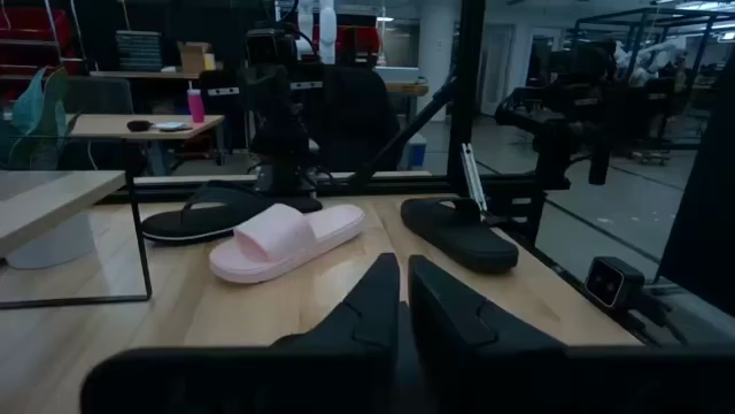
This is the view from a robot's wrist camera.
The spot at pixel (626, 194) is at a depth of 3.600 m.
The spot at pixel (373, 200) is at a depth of 0.768 m.
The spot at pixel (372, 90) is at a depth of 2.094 m.
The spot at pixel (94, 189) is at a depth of 0.331 m.
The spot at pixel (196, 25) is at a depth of 4.440 m.
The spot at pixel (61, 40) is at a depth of 3.831 m.
